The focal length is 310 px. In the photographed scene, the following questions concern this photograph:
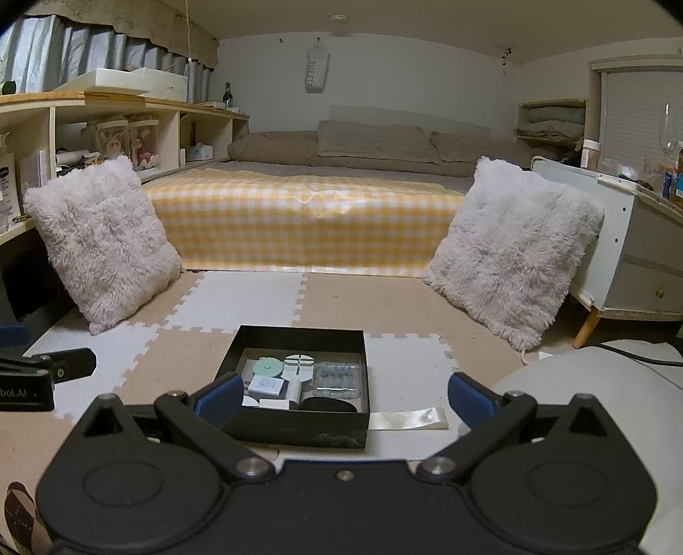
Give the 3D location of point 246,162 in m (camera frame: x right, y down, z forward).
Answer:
(-0.599, -0.786, 1.686)

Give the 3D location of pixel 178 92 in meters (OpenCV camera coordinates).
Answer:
(-0.679, -0.815, 0.947)

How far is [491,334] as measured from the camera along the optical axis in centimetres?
62.3

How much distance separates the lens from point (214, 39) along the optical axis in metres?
1.548

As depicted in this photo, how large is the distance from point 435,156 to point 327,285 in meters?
1.426

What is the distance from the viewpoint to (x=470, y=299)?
667mm

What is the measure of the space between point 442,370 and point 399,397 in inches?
4.16

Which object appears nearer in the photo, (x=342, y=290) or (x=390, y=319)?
(x=390, y=319)

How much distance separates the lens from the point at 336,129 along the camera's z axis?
1.821 meters

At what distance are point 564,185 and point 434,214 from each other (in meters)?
0.339

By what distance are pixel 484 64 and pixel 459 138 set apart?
2.228 feet

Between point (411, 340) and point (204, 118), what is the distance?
1618 millimetres

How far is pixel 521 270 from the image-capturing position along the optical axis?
1.865ft

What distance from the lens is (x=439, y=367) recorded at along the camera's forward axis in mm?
528

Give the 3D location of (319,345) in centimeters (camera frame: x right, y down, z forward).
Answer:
(-4.7, 7.8, 50.8)

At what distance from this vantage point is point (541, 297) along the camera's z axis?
1.830 ft

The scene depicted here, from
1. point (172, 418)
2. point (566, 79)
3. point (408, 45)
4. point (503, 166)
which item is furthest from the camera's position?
point (408, 45)

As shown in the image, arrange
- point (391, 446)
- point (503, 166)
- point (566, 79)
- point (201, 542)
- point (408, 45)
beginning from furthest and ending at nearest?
point (408, 45), point (566, 79), point (503, 166), point (391, 446), point (201, 542)

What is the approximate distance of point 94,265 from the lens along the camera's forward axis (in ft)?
1.668

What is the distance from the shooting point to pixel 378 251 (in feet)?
2.727

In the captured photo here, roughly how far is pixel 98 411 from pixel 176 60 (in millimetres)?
2040

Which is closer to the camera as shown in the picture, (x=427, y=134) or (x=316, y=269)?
(x=316, y=269)
